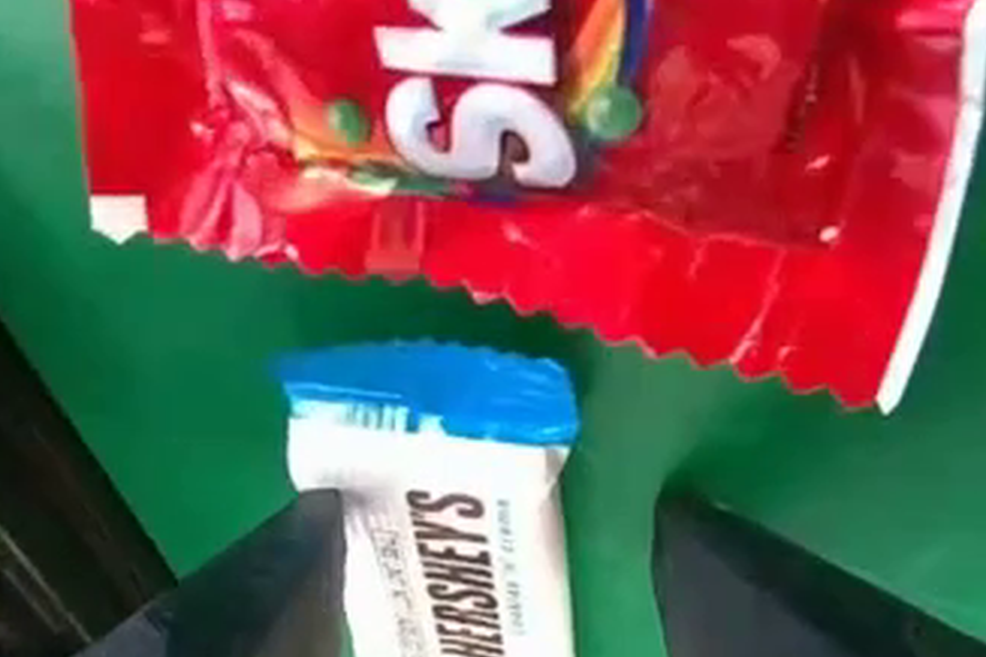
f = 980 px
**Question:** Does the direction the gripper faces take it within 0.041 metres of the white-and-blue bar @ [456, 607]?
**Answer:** Yep.

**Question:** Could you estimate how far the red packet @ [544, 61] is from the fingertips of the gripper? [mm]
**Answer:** roughly 57 millimetres

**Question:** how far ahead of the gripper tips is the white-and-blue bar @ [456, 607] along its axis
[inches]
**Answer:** 0.4 inches from the fingertips.

